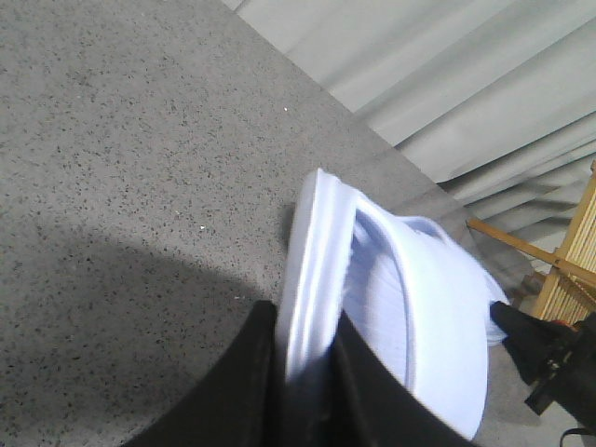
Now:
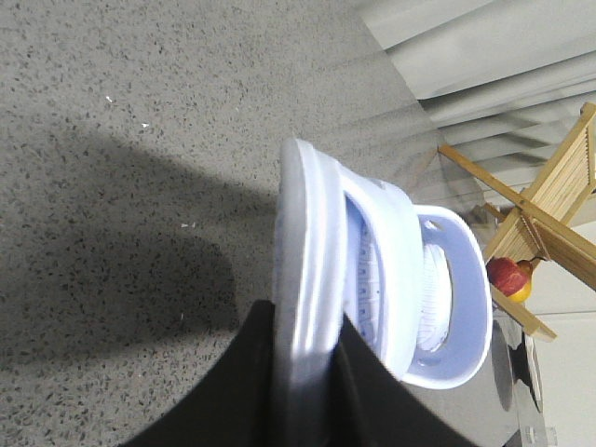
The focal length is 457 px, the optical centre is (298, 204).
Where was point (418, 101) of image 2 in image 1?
[437, 185]
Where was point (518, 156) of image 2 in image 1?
[551, 221]
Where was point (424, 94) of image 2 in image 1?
[440, 177]
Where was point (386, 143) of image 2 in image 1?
hidden
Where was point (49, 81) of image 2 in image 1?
[139, 205]
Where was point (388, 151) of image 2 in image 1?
hidden
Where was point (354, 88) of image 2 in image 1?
[369, 181]
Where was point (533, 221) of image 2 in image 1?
[573, 278]
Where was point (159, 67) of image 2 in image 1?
[208, 186]
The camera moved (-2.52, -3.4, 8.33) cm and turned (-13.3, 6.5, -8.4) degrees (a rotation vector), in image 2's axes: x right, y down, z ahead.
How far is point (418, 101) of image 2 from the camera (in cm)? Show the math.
In image 1: (437, 185)
Lens distortion: small
Without the rotation = (437, 185) rotated by (13.3, -6.5, 8.4) degrees = (395, 95)
Shift in x = 395 - 418 = -23 px
Pixels from centre = 395 - 298 = 97 px
Depth = (focal length * move right - pixels from centre * move ahead) / shift = (457 * (-2.52) - 97 * 8.33) / (-23) = (-1151.64 - 808.01) / (-23) = -1959.65 / (-23) = 85.2 cm
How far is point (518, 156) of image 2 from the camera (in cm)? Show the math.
In image 1: (551, 221)
Lens distortion: small
Without the rotation = (551, 221) rotated by (13.3, -6.5, 8.4) degrees = (492, 148)
Shift in x = 492 - 518 = -26 px
Pixels from centre = 492 - 298 = 194 px
Depth = (focal length * move right - pixels from centre * move ahead) / shift = (457 * (-2.52) - 194 * 8.33) / (-26) = (-1151.64 - 1616.02) / (-26) = -2767.66 / (-26) = 106.4 cm
